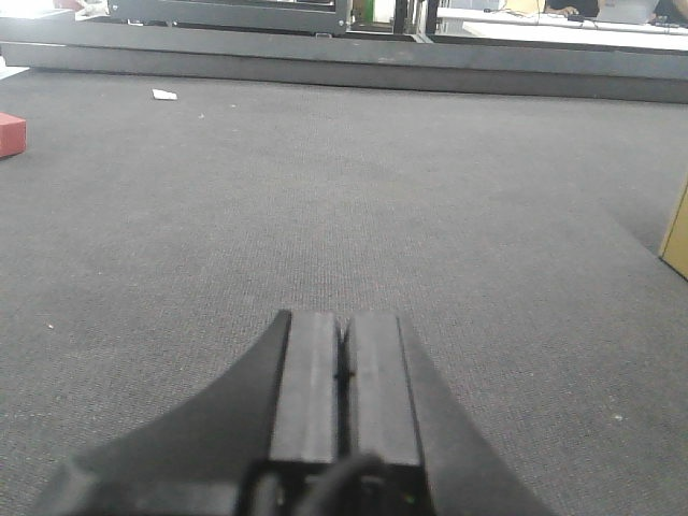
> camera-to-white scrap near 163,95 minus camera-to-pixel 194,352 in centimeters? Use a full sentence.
Along the optical axis, the white scrap near 163,95 is offset behind pixel 194,352 by 47.7 centimeters.
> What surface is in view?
It is a flat grey surface with a fine, fabric-like texture.
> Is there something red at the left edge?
Yes, a red block-like object.
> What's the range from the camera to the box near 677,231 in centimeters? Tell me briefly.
The box near 677,231 is at a depth of 42.4 centimeters.
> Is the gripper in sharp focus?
No, it's blurry.
